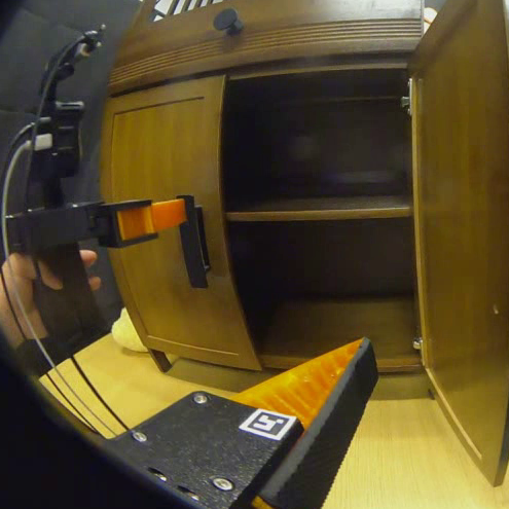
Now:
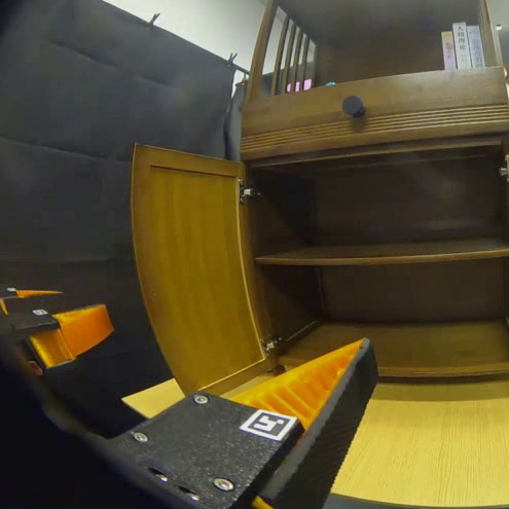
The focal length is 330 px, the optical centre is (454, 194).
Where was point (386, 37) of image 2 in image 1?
out of view
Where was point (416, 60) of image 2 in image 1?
out of view
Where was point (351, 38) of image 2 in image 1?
out of view
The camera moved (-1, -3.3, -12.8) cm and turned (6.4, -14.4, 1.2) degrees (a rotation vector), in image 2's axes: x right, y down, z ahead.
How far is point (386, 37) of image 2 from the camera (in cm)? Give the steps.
In image 1: out of view, so can't triangulate
Depth ≈ 95.0 cm
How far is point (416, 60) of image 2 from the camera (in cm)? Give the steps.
In image 1: out of view, so can't triangulate
Depth ≈ 93.0 cm
